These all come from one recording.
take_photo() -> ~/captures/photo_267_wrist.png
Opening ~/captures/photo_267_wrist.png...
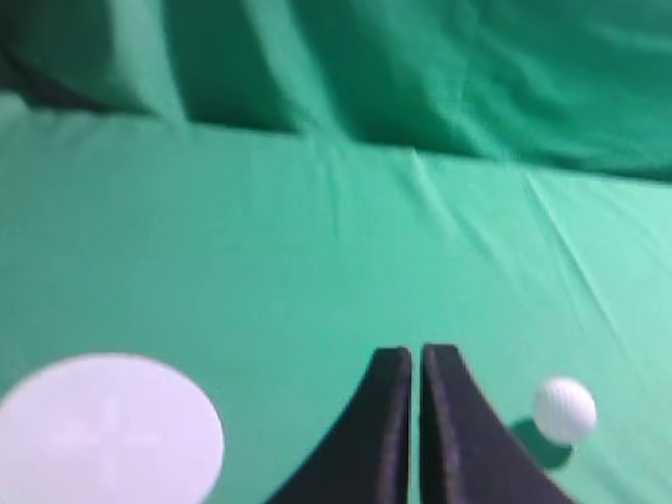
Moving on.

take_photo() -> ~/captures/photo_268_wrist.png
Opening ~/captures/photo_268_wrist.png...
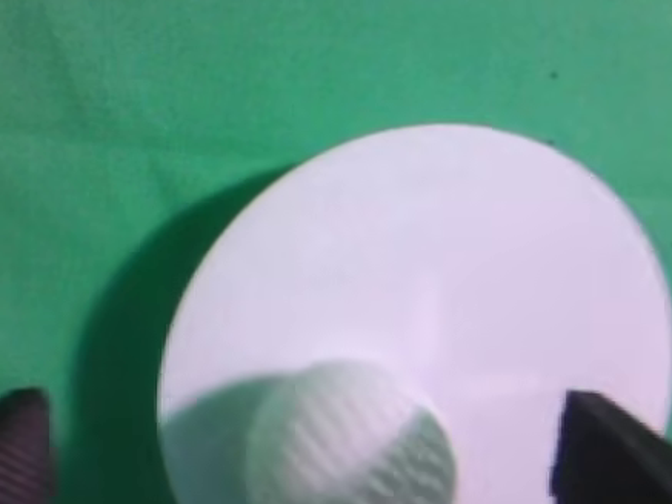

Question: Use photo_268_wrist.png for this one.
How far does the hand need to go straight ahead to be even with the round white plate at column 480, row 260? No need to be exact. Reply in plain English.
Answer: The axial distance from the jaws to the round white plate at column 480, row 260 is 6 cm.

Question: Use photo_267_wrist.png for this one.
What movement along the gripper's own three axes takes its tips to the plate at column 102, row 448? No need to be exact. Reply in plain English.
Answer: In gripper coordinates, the offset from the fingertips to the plate at column 102, row 448 is 16 cm to the left, 18 cm down and 20 cm forward.

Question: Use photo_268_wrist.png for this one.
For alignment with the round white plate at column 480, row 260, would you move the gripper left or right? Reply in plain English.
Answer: Aligning the TCP with the round white plate at column 480, row 260 requires a shift to the right.

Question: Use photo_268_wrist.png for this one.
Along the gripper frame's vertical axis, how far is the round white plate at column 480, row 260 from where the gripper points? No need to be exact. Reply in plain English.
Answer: In the end effector frame, the vertical misalignment between the approach axis and the round white plate at column 480, row 260 is 1 cm up.

